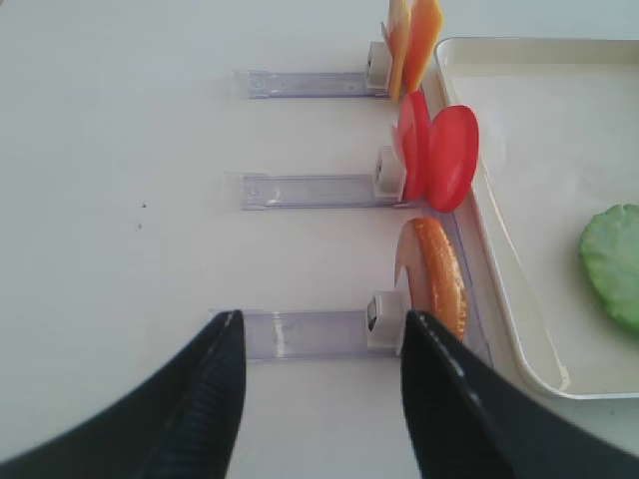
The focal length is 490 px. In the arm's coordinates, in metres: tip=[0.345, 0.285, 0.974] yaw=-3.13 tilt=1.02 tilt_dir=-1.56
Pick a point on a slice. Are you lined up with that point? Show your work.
Slice: at (609, 246)
Spot straight below the gripper: (324, 477)
Offset right in the picture ≈ 0.208 m
Offset up in the picture ≈ 0.142 m
Picture right, in the arm's axes = (cos(yaw), sin(yaw)) = (cos(-3.13), sin(-3.13)) = (-1.000, -0.012)
Picture up, in the arm's axes = (-sin(yaw), cos(yaw)) = (0.012, -1.000)
Move = offset right · picture right + offset up · picture up = 0.208 · (-1.000, -0.012) + 0.142 · (0.012, -1.000) = (-0.206, -0.144) m
Goal = tip + move = (0.345, 0.285) + (-0.206, -0.144) = (0.139, 0.141) m
Distance to move = √((-0.206)² + (-0.144)²) = 0.251 m
Lined up (within 0.02 m)? 0.251 ≥ 0.02, so no
